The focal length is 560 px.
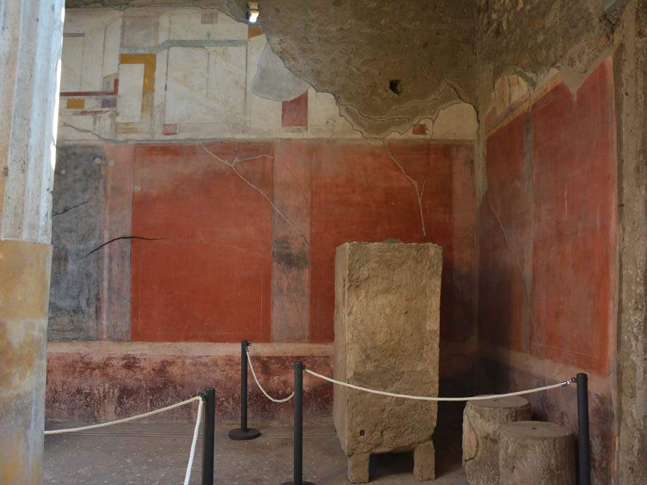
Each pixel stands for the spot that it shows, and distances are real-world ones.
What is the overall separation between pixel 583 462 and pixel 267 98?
13.0ft

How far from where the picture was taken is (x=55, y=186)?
516 cm

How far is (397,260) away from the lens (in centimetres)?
366

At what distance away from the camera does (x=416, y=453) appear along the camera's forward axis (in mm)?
3642

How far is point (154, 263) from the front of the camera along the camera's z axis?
16.9 ft

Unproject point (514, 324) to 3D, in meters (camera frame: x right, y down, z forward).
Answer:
(1.46, 0.63, 4.22)

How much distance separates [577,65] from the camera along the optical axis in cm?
337

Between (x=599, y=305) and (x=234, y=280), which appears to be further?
(x=234, y=280)

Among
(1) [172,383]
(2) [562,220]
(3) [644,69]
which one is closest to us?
(3) [644,69]

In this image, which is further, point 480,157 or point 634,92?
point 480,157

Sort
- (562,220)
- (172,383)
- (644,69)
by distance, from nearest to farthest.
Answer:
(644,69), (562,220), (172,383)

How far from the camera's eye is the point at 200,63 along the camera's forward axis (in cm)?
535

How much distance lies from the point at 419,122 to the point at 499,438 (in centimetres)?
304

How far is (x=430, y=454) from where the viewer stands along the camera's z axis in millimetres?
3635

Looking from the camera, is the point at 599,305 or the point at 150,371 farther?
the point at 150,371

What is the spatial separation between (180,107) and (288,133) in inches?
41.8

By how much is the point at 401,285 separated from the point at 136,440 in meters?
2.55

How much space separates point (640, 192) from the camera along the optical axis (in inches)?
109

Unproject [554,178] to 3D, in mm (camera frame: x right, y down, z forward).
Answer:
(1521, -421, 3641)

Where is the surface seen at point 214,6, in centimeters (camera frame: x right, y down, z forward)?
(-104, -226, 536)

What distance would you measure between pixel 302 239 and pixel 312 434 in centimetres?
170

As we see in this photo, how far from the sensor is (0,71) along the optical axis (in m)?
2.00

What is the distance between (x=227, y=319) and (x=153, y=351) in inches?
28.5
